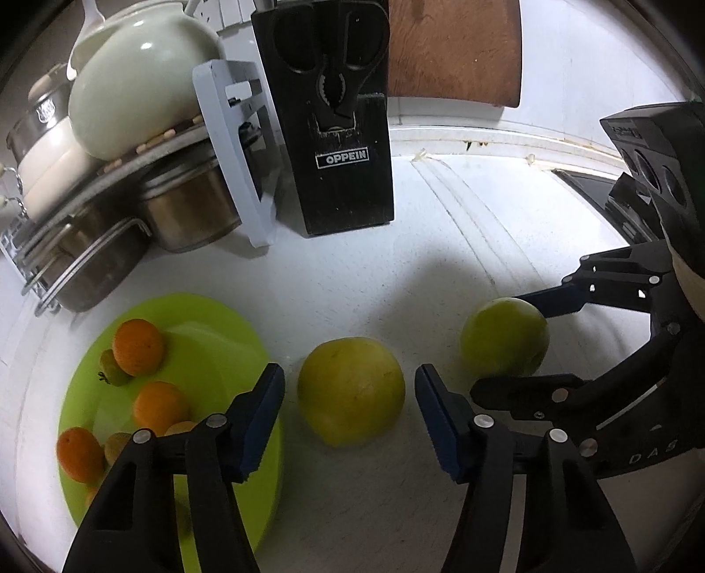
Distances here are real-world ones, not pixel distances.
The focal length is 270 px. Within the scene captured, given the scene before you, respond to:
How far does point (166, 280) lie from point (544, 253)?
0.37m

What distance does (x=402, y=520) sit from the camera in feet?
0.32

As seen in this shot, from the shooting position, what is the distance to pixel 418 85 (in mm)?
263

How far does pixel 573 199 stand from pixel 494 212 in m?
0.17

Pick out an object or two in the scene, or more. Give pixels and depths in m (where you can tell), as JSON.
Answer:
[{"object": "lime-green plate", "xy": [220, 335], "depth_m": 0.159}, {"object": "white bench", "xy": [375, 233], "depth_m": 0.237}, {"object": "yellow fruit", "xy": [351, 391], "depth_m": 0.101}, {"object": "wire rack", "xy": [66, 273]}]

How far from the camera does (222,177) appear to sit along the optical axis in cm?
22.9

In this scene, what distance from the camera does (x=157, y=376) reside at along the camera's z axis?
155 millimetres

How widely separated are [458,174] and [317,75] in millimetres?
237

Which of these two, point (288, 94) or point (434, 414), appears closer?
point (434, 414)

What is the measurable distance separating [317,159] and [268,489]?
0.22m

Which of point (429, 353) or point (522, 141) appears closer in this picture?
point (429, 353)

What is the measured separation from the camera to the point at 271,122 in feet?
0.99

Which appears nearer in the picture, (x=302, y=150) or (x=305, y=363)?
(x=305, y=363)

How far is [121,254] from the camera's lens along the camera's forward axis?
9.28 inches

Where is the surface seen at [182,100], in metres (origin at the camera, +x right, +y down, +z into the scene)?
(-0.125, -0.148, 0.132)

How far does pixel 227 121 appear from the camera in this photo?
137 mm

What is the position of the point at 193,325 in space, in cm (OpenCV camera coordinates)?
(-11.1, 1.9, 16.9)

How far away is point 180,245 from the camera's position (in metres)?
0.25
